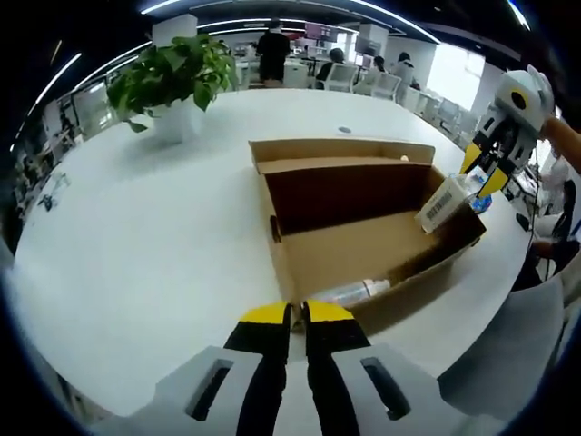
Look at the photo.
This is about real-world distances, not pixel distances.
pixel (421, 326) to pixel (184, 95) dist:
62.0 cm
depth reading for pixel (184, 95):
32.6 cm
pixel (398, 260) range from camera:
24.2 cm
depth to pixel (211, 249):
23.6 cm
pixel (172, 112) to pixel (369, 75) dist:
329.1 cm
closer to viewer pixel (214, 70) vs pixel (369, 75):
pixel (214, 70)
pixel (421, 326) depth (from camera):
17.9 cm
